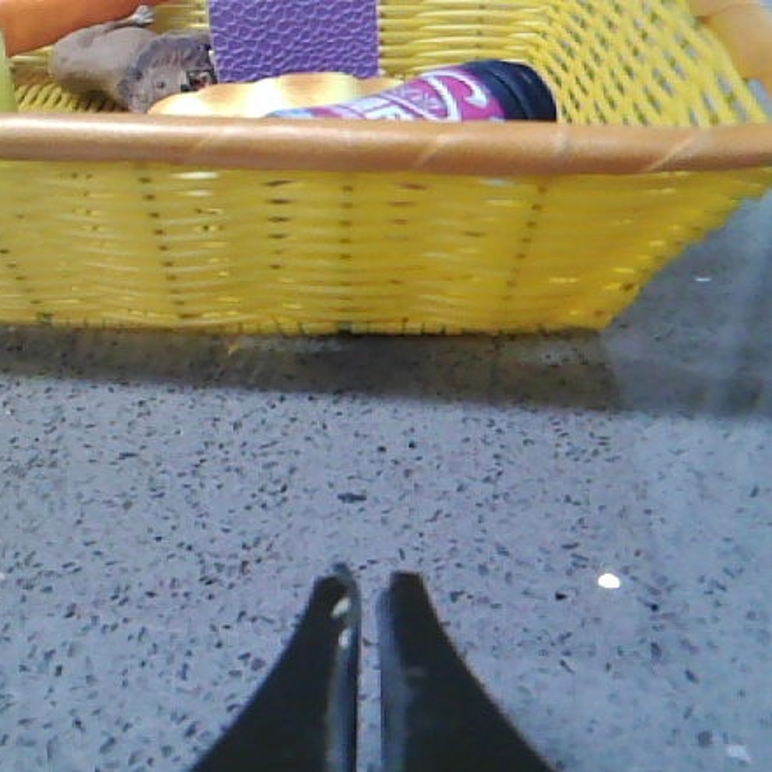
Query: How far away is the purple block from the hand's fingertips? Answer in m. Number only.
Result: 0.248
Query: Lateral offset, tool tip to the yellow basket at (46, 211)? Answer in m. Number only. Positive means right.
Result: -0.067
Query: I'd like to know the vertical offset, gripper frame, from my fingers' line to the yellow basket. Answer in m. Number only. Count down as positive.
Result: -0.044
